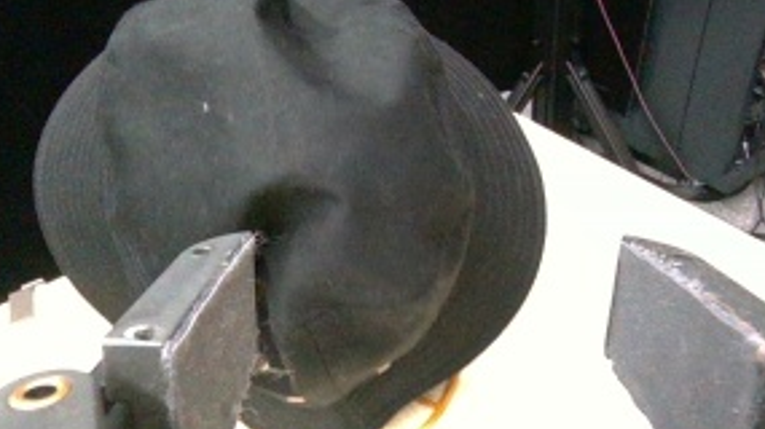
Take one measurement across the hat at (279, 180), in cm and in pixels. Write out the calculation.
Physical size ≈ 22.9 cm
Opposite edges: (106, 47), (489, 341)
Apparent size = √((489 - 106)² + (341 - 47)²) = 483 px
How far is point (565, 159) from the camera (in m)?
0.55
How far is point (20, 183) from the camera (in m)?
1.05
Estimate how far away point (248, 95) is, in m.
0.19
